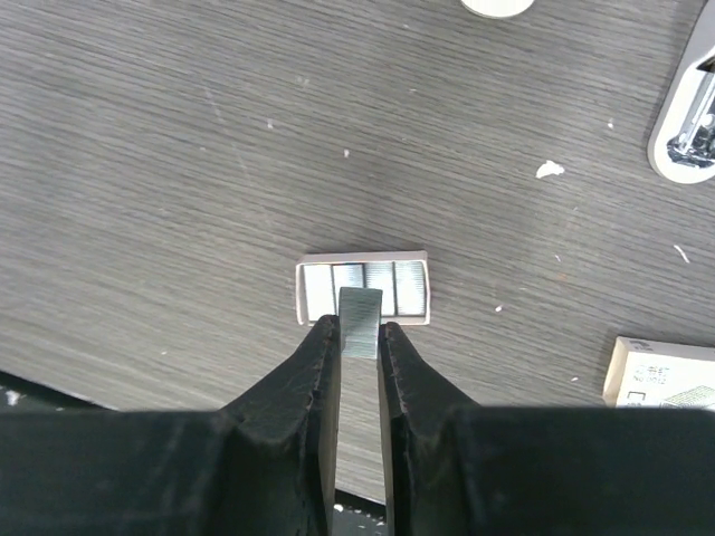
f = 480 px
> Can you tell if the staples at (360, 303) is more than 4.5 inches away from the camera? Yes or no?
yes
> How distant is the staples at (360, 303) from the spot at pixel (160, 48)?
It comes to 14.4 centimetres.
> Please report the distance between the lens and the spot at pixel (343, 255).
The spot at pixel (343, 255) sits about 21.3 centimetres away.
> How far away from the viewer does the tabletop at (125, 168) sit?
22.2 centimetres or so.
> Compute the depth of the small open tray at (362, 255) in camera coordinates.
Depth: 21.1 centimetres.
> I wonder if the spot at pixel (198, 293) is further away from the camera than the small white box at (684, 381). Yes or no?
yes
